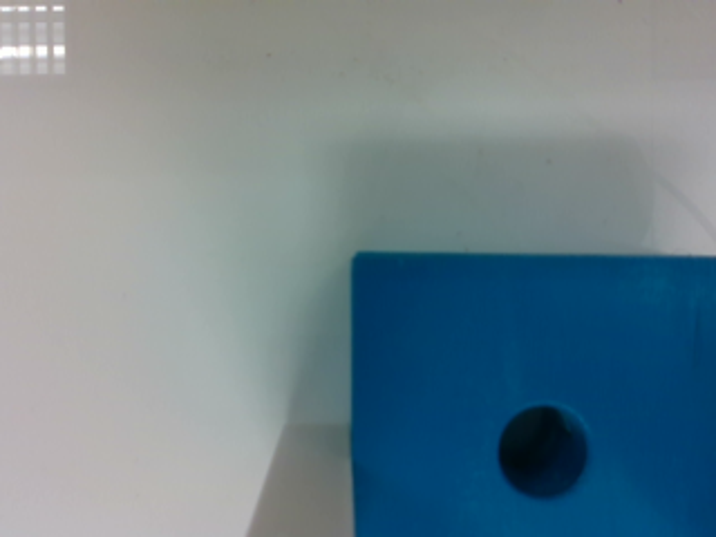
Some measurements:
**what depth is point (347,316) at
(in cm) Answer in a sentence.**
It's 15.1 cm away.

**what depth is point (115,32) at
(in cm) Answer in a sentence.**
It's 14.8 cm away.

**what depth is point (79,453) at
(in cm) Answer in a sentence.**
It's 15.2 cm away.

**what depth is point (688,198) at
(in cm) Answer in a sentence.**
It's 15.1 cm away.

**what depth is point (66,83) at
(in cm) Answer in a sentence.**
It's 14.8 cm away.

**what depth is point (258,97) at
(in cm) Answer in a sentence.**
It's 14.9 cm away.

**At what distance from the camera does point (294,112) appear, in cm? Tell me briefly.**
Approximately 14.9 cm.

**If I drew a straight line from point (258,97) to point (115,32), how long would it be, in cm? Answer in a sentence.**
I'd say 3.3 cm.

